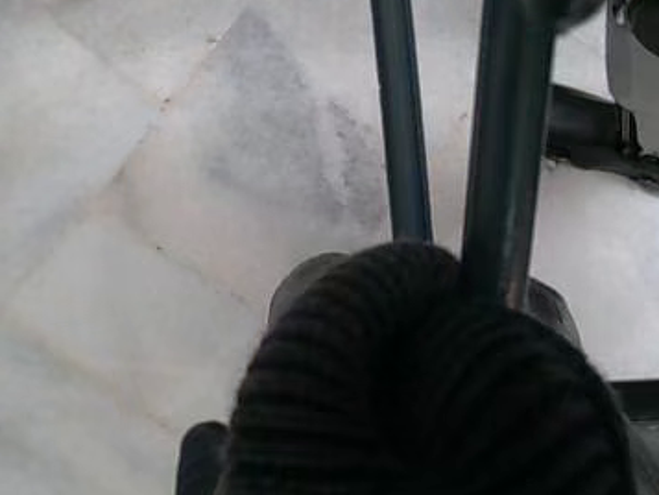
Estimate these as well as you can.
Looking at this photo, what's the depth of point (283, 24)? Around 75.6 cm.
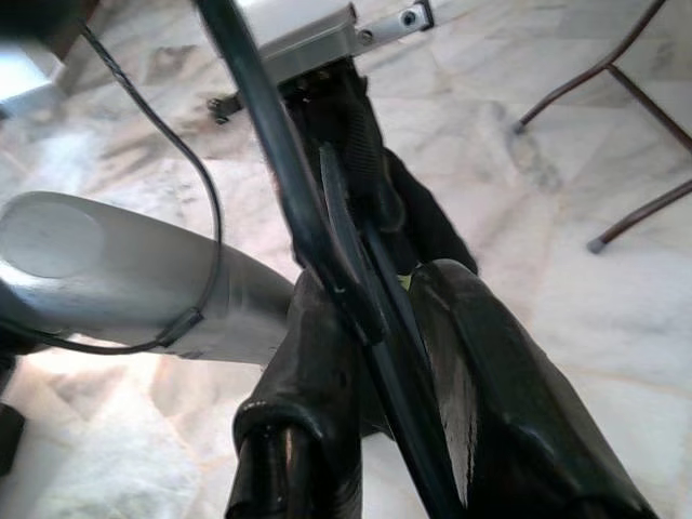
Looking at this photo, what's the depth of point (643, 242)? Around 84.0 cm.
